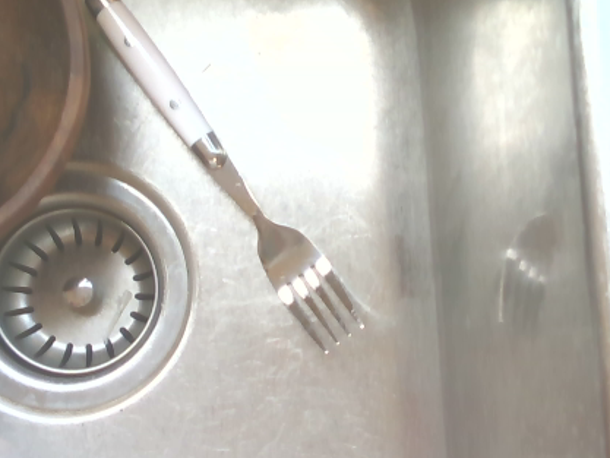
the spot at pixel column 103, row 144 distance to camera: 41.5 centimetres
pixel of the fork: column 233, row 179
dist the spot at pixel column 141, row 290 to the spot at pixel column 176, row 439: 7.1 centimetres
